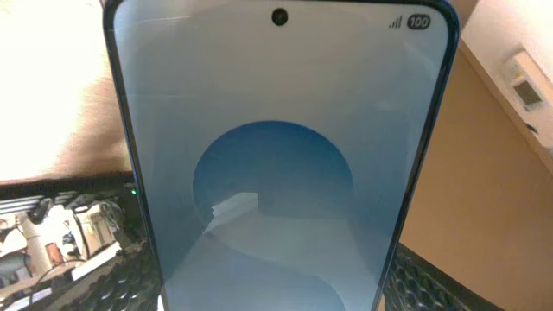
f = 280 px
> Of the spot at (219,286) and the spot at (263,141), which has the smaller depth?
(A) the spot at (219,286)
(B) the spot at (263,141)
(B) the spot at (263,141)
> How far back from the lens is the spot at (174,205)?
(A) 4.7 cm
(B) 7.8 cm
(B) 7.8 cm
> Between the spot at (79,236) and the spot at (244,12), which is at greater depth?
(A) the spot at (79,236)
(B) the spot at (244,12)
(A) the spot at (79,236)
